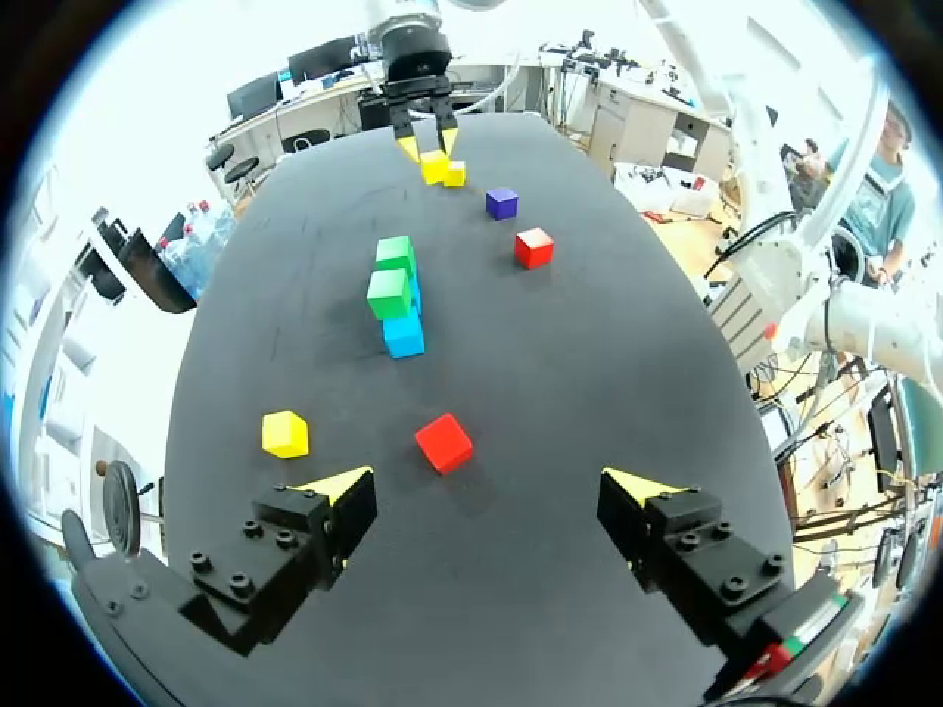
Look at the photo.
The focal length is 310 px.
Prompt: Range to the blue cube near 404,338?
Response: 24.8 cm

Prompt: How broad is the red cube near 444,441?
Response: 2.9 cm

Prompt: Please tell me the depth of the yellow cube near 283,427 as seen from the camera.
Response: 20.5 cm

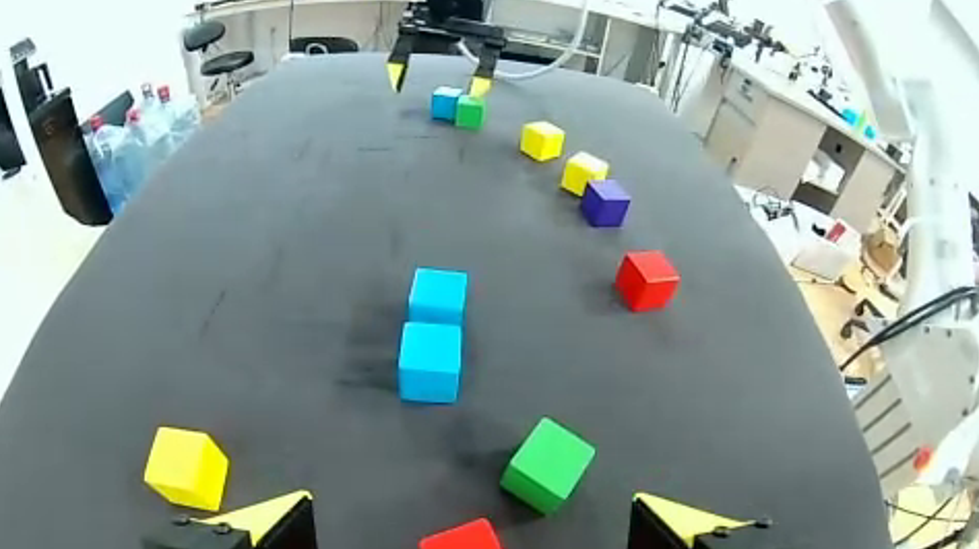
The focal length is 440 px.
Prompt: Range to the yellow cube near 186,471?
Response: 15.9 cm

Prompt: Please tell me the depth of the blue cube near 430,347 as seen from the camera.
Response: 21.7 cm

